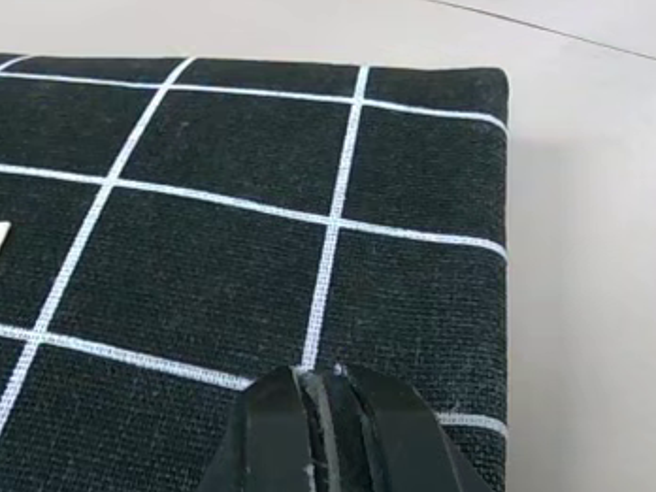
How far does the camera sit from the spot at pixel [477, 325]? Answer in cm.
11.7
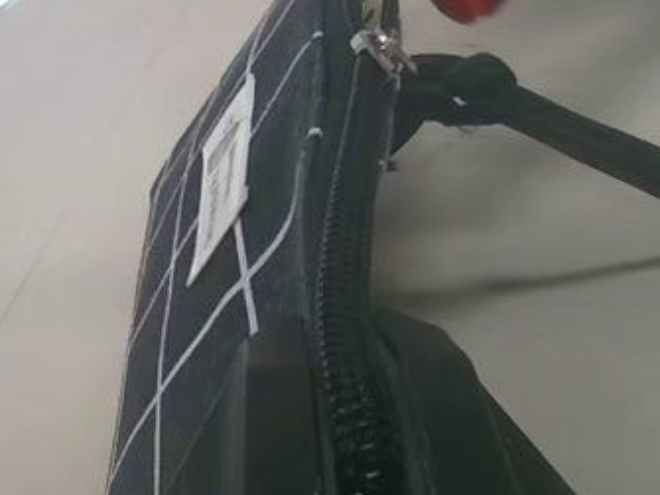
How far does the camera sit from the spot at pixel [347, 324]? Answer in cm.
8.3
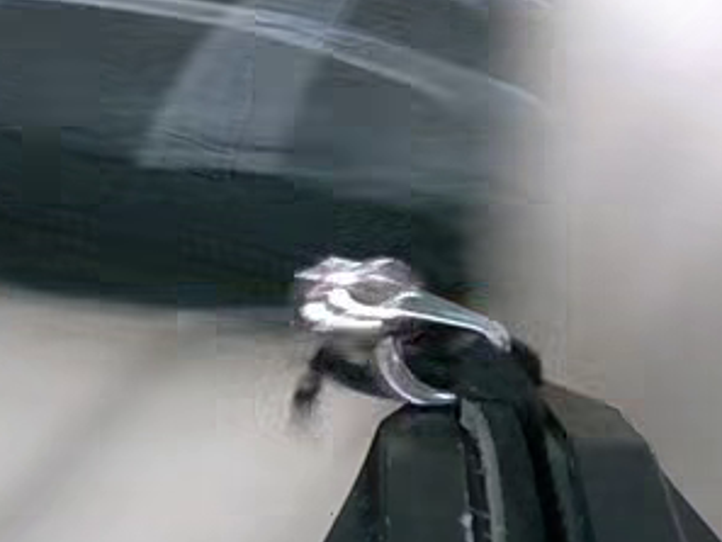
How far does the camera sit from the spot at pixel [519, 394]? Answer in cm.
8.2
